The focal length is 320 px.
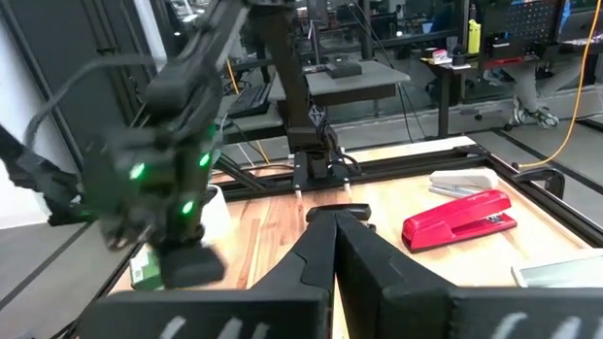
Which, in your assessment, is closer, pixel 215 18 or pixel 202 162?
pixel 202 162

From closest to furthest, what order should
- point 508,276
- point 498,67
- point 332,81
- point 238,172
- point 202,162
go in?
point 202,162 → point 508,276 → point 238,172 → point 332,81 → point 498,67

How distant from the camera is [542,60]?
202.3 centimetres

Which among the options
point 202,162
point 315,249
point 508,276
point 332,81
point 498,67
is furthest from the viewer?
point 498,67

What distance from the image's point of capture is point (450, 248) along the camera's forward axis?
464 millimetres

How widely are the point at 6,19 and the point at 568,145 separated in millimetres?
4442

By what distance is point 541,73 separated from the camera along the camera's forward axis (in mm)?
2742

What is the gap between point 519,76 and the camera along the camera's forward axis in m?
2.703

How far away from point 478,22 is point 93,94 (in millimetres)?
3068

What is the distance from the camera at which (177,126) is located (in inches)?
11.44

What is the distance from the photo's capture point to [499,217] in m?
0.488

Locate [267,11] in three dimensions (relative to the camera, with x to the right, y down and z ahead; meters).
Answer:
(-0.053, -0.248, 0.490)

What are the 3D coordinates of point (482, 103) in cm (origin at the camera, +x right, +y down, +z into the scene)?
(200.3, -73.2, 342.6)

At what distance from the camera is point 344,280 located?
0.087 m

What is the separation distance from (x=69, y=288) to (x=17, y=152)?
61.77 inches

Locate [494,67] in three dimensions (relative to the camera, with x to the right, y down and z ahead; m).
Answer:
(1.319, -0.696, 2.103)

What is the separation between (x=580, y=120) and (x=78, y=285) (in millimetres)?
4211

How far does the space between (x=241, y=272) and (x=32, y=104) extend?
298.5 cm

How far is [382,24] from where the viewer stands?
340.9cm

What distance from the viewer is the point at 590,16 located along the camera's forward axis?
2.153m

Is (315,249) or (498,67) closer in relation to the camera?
(315,249)

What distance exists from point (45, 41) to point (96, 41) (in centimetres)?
257.9

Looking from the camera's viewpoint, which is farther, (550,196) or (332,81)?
(332,81)
